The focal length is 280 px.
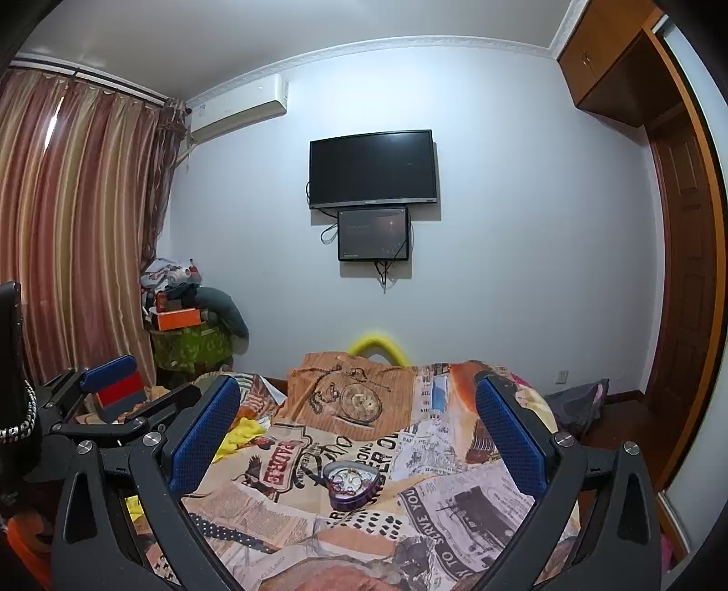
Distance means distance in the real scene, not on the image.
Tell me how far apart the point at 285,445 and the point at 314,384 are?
27.6cm

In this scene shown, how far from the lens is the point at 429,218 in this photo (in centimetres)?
148.7

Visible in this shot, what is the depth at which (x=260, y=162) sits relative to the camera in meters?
1.696

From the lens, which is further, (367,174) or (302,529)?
(367,174)

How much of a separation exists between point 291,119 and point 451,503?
2.083m

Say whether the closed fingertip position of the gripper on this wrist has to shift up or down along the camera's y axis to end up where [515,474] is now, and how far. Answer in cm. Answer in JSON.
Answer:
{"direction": "down", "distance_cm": 3.2}

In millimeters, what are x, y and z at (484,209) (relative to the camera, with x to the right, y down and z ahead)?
(727, -509, 1402)

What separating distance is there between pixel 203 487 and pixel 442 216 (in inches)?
61.64

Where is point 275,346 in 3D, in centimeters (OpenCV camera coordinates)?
(-53.7, 31.1, 182.9)

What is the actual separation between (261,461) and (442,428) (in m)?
0.412

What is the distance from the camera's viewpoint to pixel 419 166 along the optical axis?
4.555ft

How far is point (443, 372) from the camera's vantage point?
95.1cm

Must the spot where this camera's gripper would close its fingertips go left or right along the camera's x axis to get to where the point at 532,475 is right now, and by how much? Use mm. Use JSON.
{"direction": "right", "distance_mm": 62}

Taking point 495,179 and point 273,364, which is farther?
point 273,364

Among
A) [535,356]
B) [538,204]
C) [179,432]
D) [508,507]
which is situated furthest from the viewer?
[535,356]

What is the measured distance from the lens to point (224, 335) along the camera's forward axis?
1.805 metres

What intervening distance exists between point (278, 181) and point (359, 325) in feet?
3.510

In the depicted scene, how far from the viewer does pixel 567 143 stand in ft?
3.861

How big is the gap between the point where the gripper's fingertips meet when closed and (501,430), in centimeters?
7.1

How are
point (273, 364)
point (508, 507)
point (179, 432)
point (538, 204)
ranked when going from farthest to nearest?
1. point (273, 364)
2. point (538, 204)
3. point (508, 507)
4. point (179, 432)

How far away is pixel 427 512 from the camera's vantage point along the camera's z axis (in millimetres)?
322

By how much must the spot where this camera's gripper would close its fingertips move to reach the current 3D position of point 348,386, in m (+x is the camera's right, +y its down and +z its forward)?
(-0.019, 0.222, 0.693)

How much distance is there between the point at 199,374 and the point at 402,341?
1.147 meters

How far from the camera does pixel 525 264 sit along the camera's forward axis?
1378 mm

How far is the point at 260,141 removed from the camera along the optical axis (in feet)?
5.500

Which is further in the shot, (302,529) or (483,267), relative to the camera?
(483,267)

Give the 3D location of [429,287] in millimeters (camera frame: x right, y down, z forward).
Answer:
(420, -75, 1538)
